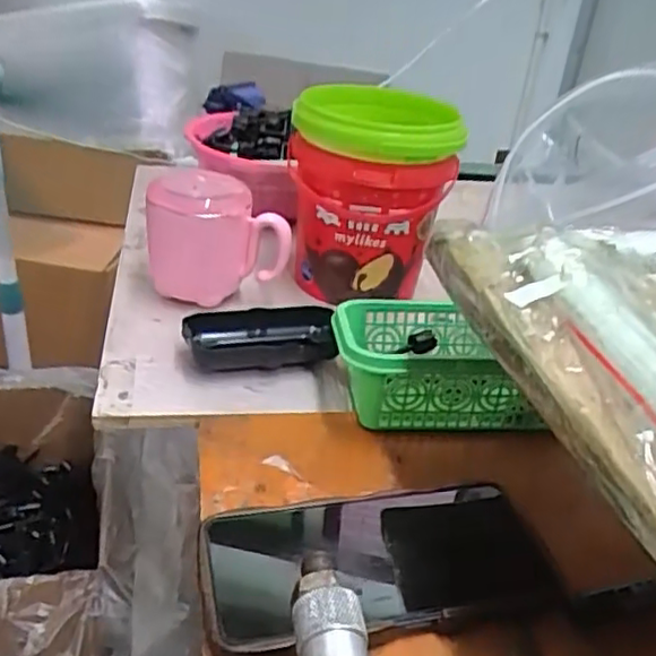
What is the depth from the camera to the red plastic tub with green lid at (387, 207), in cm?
57.6
